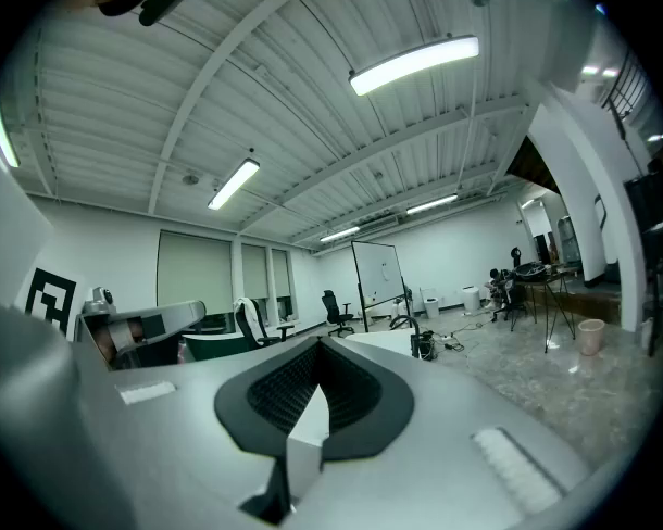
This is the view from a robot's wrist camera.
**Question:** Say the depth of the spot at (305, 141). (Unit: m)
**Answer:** 1.67 m

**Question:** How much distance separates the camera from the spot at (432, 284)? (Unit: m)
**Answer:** 4.09 m

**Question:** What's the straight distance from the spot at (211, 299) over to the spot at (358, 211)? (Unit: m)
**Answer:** 3.76 m

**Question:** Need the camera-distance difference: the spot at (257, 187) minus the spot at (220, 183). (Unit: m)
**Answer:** 0.36 m

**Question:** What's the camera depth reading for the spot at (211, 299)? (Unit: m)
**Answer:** 2.88 m

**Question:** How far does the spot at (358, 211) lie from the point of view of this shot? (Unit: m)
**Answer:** 3.70 m

